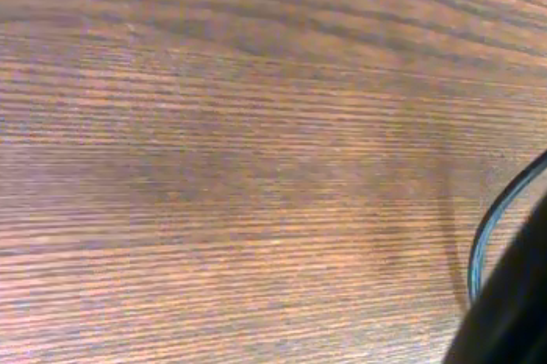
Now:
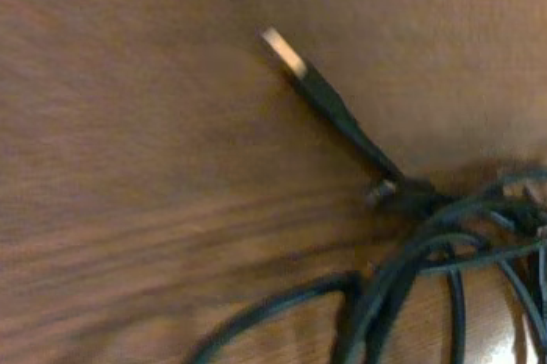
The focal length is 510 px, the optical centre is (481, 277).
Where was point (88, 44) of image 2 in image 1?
out of view
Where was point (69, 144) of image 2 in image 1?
out of view
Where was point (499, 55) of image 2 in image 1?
out of view
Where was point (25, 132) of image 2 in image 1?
out of view
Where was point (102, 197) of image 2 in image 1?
out of view
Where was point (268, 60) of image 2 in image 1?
out of view
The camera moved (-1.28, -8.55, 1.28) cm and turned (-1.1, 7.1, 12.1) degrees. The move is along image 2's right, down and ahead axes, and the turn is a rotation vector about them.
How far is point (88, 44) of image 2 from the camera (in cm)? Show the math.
Match in image 1: out of view, so can't triangulate
Depth by eye ~ 14.1 cm
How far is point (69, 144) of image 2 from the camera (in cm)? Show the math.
Match in image 1: out of view, so can't triangulate
Depth by eye ~ 13.8 cm
